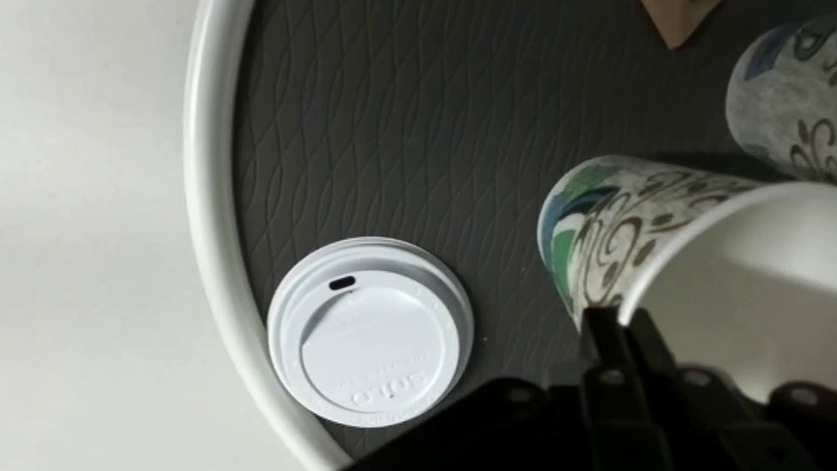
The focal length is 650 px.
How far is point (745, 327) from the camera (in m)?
0.21
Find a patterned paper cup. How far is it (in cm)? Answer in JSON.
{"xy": [765, 268], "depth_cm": 20.5}
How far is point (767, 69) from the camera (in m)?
0.25
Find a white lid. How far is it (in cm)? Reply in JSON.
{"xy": [370, 321], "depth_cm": 28.3}
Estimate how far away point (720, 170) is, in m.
0.30
